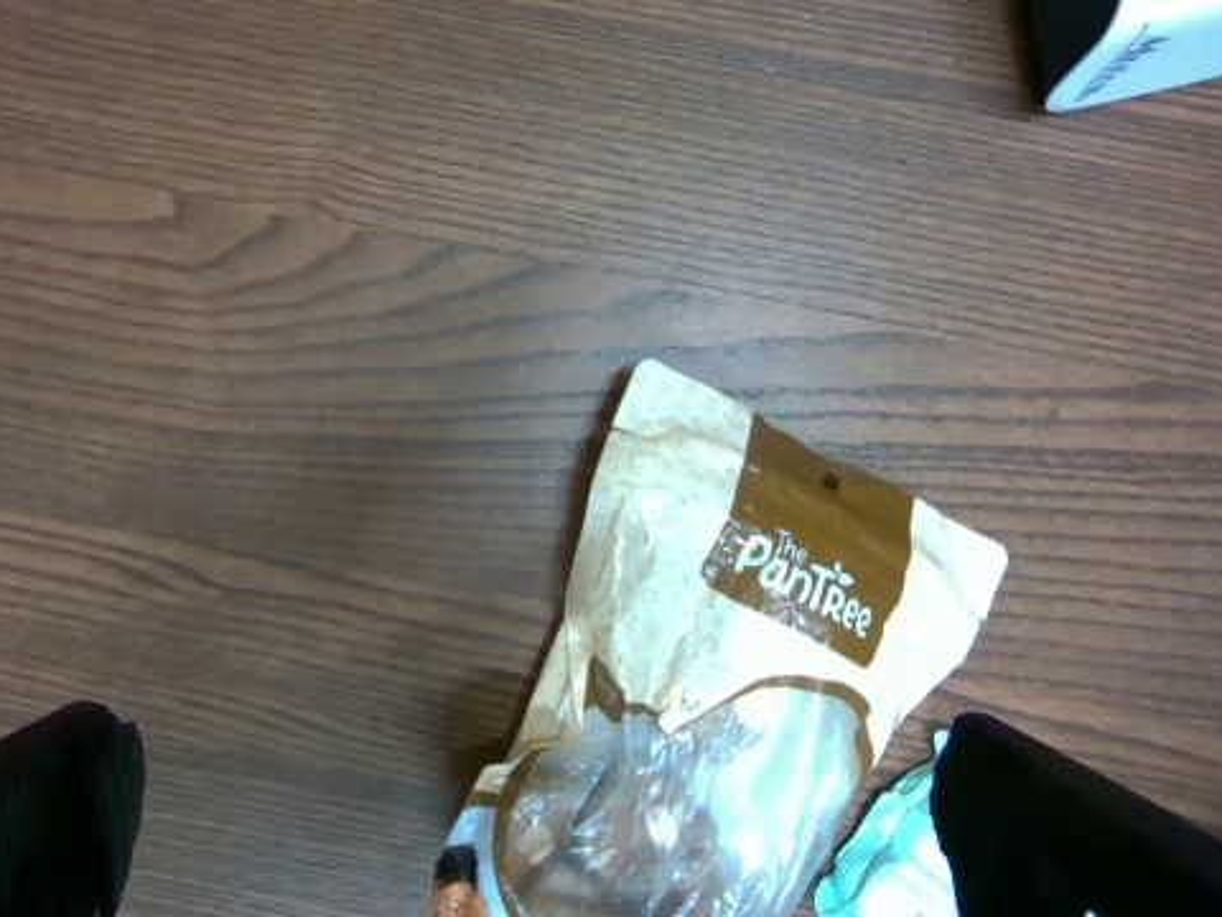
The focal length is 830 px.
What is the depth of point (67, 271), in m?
0.295
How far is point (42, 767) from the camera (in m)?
0.080
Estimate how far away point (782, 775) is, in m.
0.266
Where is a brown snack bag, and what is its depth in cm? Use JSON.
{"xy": [782, 594], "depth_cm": 25.9}
